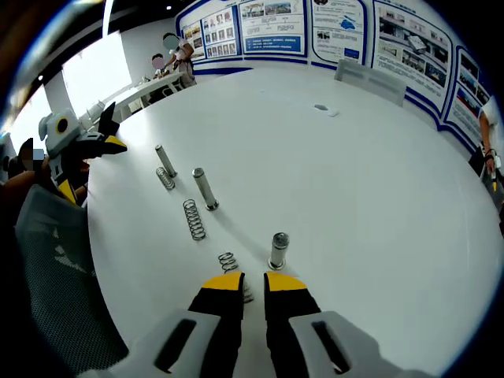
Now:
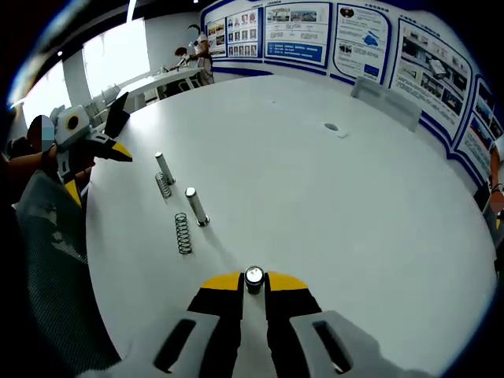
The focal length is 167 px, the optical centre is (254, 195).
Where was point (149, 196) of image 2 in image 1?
[152, 191]
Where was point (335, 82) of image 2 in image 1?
[317, 69]
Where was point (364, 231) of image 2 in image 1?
[371, 195]
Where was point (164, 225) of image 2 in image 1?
[171, 215]
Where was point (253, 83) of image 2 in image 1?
[239, 77]
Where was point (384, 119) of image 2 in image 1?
[371, 97]
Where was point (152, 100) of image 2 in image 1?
[138, 111]
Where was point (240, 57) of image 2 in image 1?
[220, 57]
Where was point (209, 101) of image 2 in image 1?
[197, 99]
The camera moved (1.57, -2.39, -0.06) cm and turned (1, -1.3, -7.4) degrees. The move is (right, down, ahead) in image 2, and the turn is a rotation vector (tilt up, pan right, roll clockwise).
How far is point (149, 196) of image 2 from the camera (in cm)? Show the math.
Match in image 1: (152, 191)
Lens distortion: too large to triangulate
Estimated depth ~ 22.7 cm
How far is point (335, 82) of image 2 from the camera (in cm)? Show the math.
Match in image 1: (317, 69)
Lens distortion: too large to triangulate
Estimated depth ~ 154.3 cm
